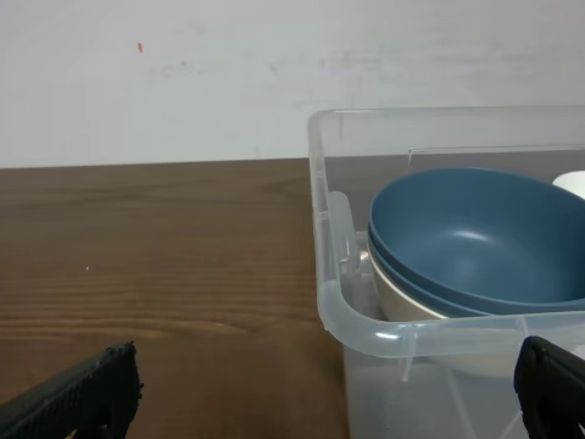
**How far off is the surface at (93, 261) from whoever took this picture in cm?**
41.6 cm

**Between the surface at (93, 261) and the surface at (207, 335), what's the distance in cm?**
17.2 cm

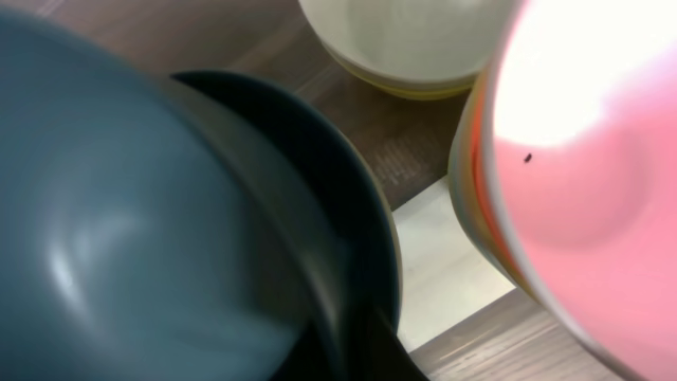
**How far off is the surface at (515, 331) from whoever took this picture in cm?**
18.6 cm

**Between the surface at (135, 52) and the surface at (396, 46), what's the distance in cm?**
19.0 cm

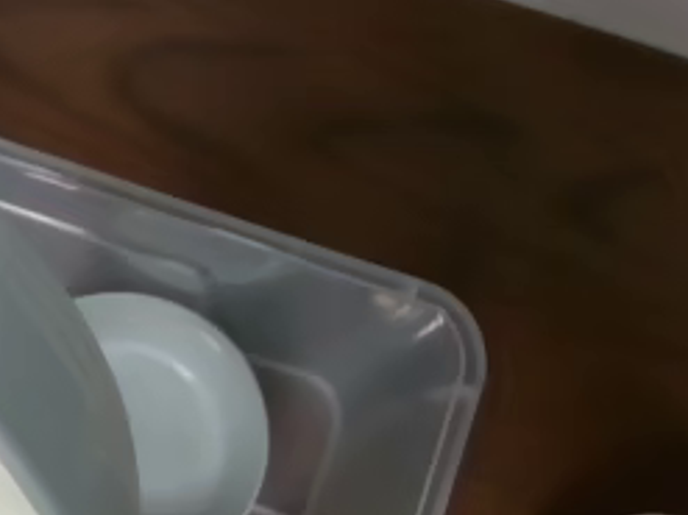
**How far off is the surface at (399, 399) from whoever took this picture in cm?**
37.4 cm

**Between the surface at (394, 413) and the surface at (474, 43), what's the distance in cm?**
22.4 cm

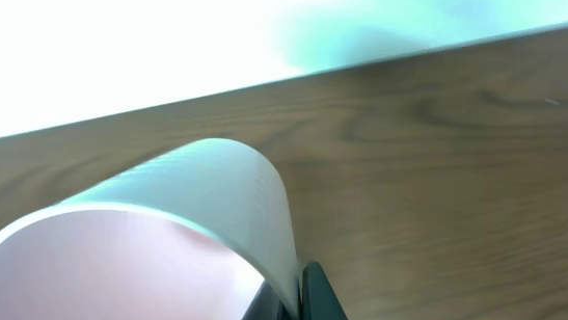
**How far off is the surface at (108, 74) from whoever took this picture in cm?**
42.8 cm

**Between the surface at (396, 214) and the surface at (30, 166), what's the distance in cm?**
56.4 cm

